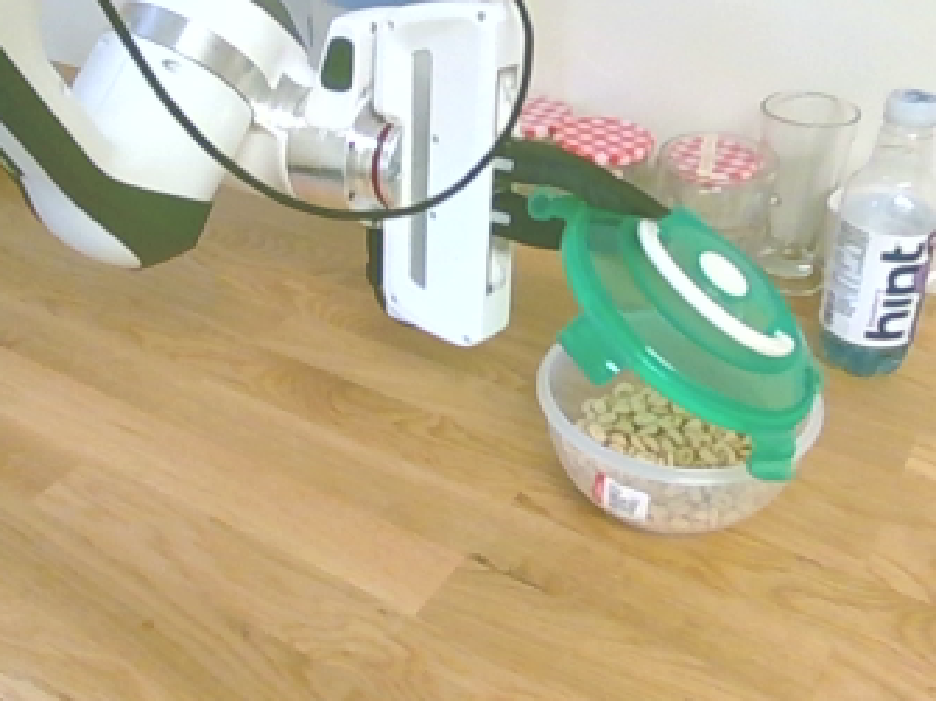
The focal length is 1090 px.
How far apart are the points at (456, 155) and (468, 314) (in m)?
0.096
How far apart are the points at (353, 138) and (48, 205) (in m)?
0.168
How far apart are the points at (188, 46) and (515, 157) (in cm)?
18.7
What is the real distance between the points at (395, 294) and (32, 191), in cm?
21.6
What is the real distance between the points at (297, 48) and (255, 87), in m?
0.049
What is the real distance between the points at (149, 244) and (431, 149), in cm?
16.4
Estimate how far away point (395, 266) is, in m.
0.665
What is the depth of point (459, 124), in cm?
60.6
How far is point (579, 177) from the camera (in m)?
0.587
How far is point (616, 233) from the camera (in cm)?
58.1
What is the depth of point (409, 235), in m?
0.655
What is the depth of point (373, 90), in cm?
61.9
